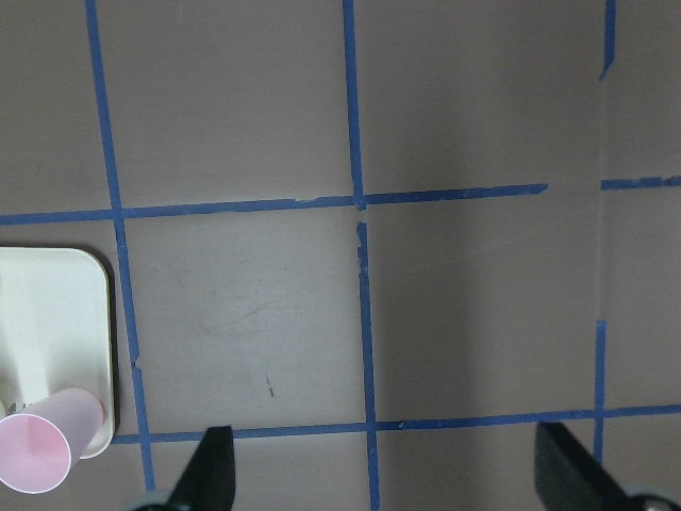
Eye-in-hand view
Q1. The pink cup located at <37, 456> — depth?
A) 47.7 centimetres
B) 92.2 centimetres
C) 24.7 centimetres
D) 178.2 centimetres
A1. A) 47.7 centimetres

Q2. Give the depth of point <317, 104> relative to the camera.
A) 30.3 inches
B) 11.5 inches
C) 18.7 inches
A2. C) 18.7 inches

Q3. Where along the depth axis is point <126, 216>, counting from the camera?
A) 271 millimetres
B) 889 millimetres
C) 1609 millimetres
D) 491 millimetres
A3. D) 491 millimetres

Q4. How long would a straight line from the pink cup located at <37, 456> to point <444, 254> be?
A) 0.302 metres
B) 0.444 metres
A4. B) 0.444 metres

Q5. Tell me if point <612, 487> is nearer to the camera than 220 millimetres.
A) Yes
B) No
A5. A) Yes

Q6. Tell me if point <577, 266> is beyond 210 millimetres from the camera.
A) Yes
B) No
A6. A) Yes

